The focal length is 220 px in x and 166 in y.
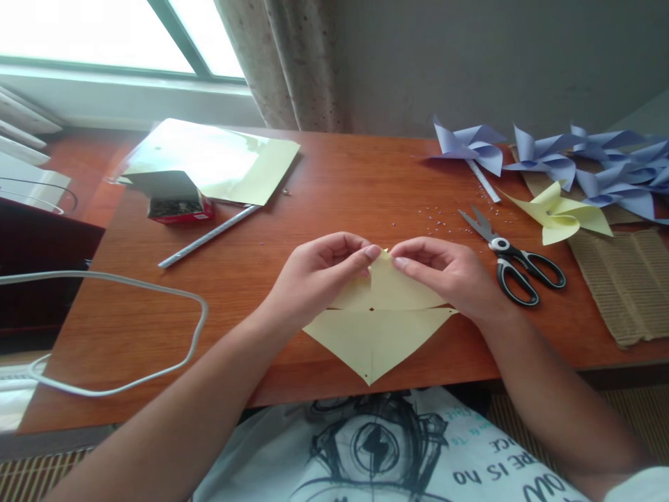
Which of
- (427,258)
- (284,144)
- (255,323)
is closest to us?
(255,323)

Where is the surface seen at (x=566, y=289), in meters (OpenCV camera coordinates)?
(0.328, 0.074, 0.253)

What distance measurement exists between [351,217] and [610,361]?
0.424m

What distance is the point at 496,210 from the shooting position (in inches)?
12.09

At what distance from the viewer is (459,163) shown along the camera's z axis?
1.124 ft

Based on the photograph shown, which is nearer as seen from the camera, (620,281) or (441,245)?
(441,245)

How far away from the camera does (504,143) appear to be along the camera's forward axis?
0.347m

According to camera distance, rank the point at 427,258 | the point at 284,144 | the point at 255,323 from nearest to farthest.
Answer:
the point at 255,323, the point at 427,258, the point at 284,144

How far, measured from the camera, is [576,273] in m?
0.260

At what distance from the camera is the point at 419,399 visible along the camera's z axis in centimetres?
28.1

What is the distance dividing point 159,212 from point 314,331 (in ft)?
0.855

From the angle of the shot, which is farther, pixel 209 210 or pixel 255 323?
pixel 209 210

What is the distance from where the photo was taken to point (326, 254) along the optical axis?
0.684ft

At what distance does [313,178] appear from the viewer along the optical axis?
341mm

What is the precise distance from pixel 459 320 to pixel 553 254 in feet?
0.674

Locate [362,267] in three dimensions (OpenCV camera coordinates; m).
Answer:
(0.026, 0.019, 0.196)

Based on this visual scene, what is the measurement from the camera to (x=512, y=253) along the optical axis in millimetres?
269

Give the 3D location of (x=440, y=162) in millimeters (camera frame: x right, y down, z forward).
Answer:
(179, -200, 343)

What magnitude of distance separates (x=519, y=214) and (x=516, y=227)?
3.1 cm

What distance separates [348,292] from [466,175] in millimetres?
322

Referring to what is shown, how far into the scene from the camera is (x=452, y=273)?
0.588ft

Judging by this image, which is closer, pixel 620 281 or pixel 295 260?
pixel 295 260

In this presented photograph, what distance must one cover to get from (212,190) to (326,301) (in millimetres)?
260
